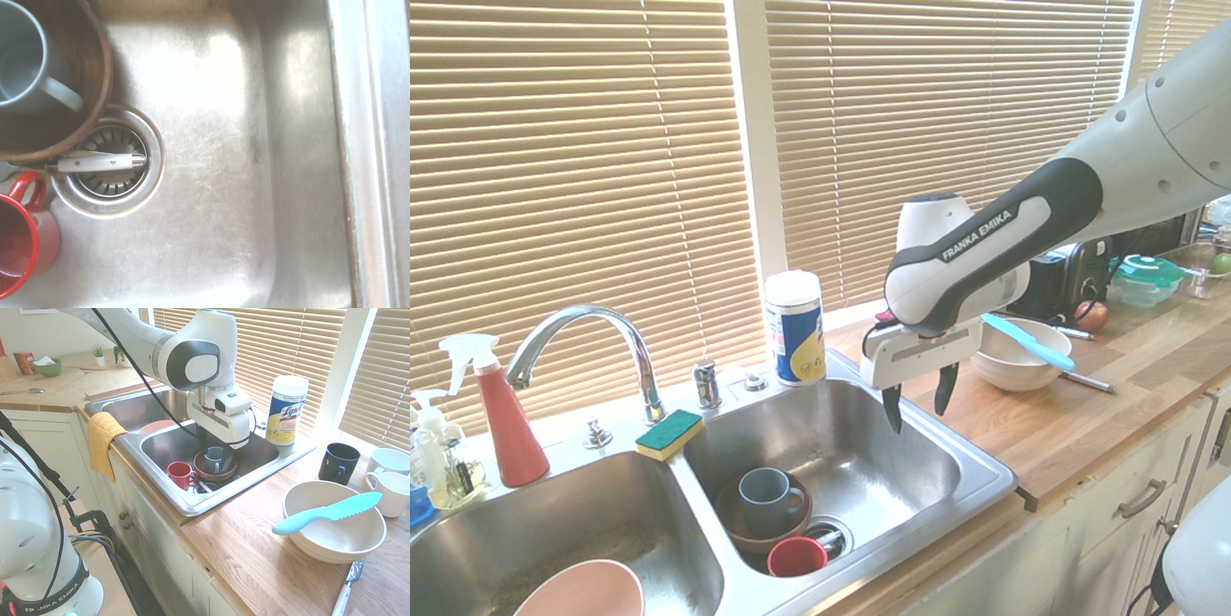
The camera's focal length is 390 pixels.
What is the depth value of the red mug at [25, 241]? 38.2cm
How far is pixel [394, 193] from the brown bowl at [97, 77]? 29.4cm
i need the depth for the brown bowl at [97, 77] 39.0cm
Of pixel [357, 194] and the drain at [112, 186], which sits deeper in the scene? the drain at [112, 186]
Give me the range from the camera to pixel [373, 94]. 20.7cm
